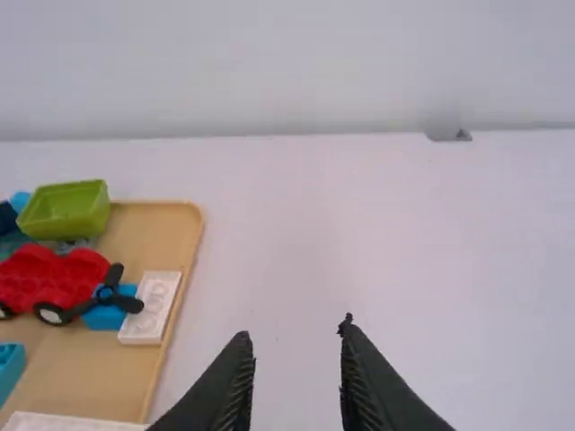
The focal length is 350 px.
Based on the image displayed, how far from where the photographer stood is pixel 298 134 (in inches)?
22.30

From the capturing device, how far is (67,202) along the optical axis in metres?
0.351

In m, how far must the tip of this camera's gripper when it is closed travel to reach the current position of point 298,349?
0.183

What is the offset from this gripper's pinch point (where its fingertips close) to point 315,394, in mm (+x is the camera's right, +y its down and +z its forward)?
(14, 86, 145)

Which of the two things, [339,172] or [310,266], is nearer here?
[310,266]

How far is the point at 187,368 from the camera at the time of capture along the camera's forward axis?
25.5 centimetres

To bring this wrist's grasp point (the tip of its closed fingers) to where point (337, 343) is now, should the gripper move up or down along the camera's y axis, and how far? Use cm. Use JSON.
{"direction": "down", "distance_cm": 6.2}

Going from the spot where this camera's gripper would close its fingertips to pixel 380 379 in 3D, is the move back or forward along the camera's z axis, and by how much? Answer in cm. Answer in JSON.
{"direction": "back", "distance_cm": 2.3}

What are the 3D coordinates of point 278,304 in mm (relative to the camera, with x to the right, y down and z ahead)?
(-15, 73, 298)

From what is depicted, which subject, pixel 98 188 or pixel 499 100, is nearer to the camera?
pixel 98 188

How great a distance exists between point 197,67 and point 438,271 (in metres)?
0.416

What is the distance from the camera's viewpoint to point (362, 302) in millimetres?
299

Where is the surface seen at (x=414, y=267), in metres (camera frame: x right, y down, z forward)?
(0.112, 0.045, 0.329)

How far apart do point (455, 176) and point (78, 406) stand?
44.8 cm

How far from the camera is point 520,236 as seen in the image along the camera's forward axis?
0.360 meters

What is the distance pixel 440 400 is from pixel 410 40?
1.476 feet

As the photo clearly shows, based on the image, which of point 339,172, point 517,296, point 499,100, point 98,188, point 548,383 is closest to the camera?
point 548,383

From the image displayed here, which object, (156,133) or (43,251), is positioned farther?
(156,133)

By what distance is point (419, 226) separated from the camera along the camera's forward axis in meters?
0.373

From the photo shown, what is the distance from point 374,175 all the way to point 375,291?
0.614ft

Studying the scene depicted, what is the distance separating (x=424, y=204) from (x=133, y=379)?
13.08 inches

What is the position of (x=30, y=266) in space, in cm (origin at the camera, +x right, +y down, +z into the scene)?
(-22.4, 4.0, 29.3)

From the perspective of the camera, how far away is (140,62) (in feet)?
1.602

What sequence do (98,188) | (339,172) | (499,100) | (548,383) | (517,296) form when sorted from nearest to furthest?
(548,383), (517,296), (98,188), (339,172), (499,100)

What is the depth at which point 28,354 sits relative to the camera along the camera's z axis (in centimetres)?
26.0

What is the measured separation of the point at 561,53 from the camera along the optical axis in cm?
50.0

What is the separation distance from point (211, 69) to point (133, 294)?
1.145 ft
